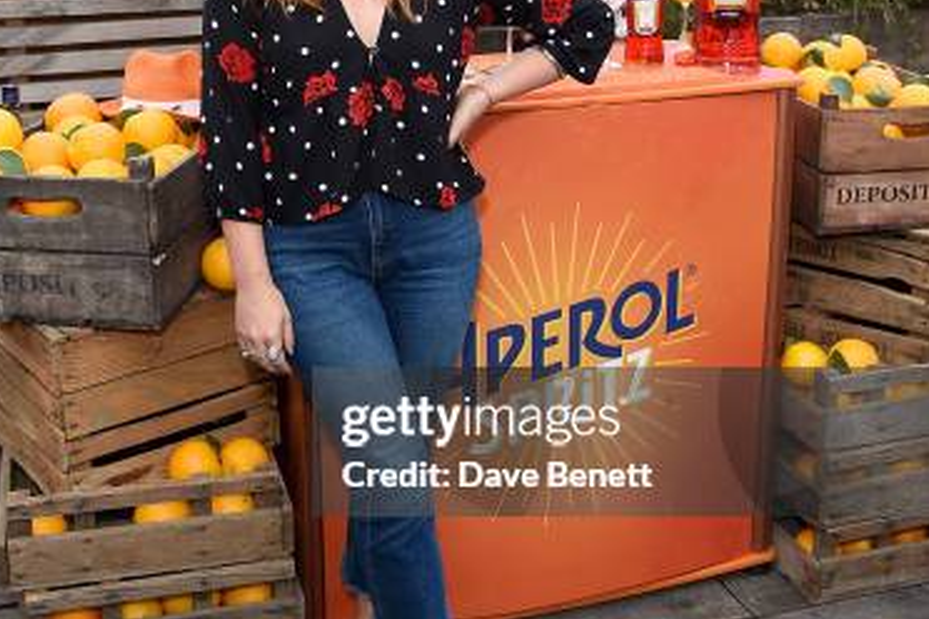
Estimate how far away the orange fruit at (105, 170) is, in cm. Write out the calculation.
Endpoints: (76, 170), (128, 172)
True size ≈ 11.1 cm
Apparent size = sqrt((128 - 76)^2 + (172 - 170)^2) = 52 px
Focal length ≈ 1290 px
Distance = focal length * true size / apparent size = 1290 * 11.1 / 52 = 275.4 cm
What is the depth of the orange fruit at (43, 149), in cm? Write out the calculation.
Endpoints: (21, 152), (67, 152)
True size ≈ 10.3 cm
Apparent size = 67 - 21 = 46 px
Distance = focal length * true size / apparent size = 1290 * 10.3 / 46 = 288.8 cm
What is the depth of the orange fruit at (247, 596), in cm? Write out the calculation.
Endpoints: (221, 598), (273, 593)
True size ≈ 11.9 cm
Apparent size = sqrt((273 - 221)^2 + (598 - 593)^2) = 52 px
Distance = focal length * true size / apparent size = 1290 * 11.9 / 52 = 295.2 cm
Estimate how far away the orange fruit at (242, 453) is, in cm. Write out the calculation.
Endpoints: (220, 456), (269, 456)
True size ≈ 11.7 cm
Apparent size = 269 - 220 = 49 px
Distance = focal length * true size / apparent size = 1290 * 11.7 / 49 = 308.0 cm
